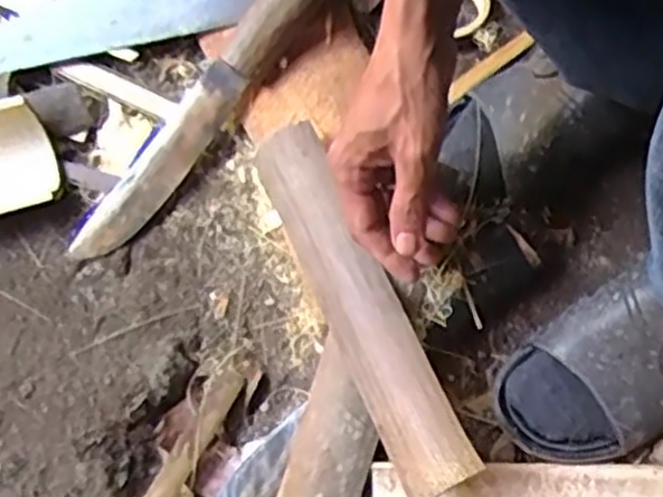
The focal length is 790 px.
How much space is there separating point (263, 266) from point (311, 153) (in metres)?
0.096

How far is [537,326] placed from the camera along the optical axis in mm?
580

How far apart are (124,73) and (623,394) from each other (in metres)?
0.472

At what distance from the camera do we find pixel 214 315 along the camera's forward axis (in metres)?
0.624

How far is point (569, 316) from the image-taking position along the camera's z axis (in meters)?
0.536

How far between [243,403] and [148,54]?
297mm

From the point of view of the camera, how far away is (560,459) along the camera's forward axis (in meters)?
0.526

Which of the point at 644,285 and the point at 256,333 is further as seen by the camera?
the point at 256,333

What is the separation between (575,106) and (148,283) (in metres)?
0.347

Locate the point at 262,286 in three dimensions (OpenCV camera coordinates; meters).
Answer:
(-0.048, 0.030, 0.620)

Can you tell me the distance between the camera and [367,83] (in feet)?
1.549

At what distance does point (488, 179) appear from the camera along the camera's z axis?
0.583m

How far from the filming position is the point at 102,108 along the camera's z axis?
2.265ft

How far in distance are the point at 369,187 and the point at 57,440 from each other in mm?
302

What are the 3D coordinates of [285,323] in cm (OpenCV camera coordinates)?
(-3.1, 5.8, 61.1)

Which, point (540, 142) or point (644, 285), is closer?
point (644, 285)

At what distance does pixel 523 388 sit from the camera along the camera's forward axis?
0.531 metres

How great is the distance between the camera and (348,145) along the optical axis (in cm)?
48.0

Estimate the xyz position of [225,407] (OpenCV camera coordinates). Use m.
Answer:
(-0.076, 0.122, 0.614)

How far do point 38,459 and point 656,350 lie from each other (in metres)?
0.441
